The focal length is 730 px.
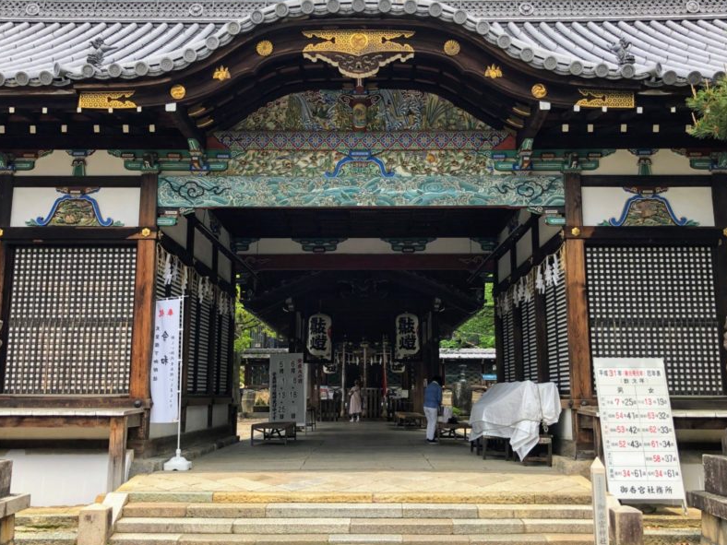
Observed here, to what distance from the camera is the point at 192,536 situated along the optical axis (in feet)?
22.8

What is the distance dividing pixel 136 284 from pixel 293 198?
225 cm

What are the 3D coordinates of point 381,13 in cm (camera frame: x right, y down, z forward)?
(20, -286, 794)

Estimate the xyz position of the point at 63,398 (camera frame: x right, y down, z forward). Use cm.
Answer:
(-363, 153, 882)

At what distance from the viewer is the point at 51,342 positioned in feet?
29.8

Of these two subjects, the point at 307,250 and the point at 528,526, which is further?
the point at 307,250

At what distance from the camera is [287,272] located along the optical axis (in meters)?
17.7

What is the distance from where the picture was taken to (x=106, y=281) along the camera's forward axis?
362 inches

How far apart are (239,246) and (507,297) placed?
559 centimetres

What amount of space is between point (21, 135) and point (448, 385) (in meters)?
28.7

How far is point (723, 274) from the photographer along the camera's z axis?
9.02 meters

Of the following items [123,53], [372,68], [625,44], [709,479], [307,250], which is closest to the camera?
[709,479]

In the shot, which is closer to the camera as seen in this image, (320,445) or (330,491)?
(330,491)

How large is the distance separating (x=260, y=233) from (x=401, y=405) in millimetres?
12693

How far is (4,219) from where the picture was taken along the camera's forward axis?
9.16 m

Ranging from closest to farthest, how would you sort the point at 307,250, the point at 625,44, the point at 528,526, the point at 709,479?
the point at 709,479 < the point at 528,526 < the point at 625,44 < the point at 307,250

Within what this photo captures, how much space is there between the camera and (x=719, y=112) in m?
5.42

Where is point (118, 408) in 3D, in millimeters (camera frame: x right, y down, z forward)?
(-2910, 1620, 8670)

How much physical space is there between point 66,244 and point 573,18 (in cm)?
1056

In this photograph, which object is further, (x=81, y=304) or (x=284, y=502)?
(x=81, y=304)

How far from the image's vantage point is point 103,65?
1057 centimetres

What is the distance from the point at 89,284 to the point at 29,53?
530 centimetres

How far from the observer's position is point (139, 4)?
14.8m
